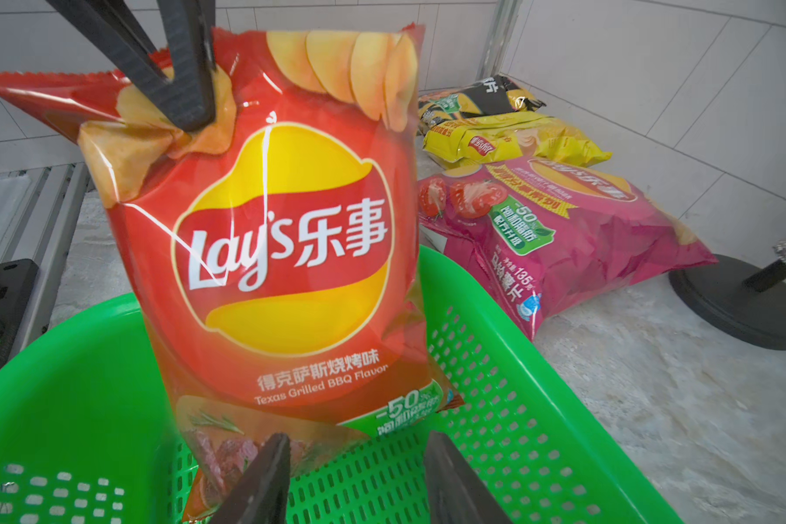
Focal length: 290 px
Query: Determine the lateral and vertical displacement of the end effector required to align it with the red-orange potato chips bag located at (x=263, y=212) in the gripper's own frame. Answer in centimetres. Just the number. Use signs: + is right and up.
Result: -3.7, 5.8
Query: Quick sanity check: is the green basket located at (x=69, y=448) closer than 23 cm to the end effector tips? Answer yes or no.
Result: yes
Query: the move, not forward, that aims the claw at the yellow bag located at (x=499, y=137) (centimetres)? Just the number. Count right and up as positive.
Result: 17.8, 7.1
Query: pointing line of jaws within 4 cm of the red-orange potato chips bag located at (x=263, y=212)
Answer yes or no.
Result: no
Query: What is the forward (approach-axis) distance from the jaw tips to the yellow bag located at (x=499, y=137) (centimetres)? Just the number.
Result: 34.8
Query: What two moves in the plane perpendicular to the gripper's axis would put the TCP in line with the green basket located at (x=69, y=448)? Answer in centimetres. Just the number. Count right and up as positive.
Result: -15.6, -5.8
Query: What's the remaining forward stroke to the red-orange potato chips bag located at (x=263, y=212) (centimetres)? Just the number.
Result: 4.9
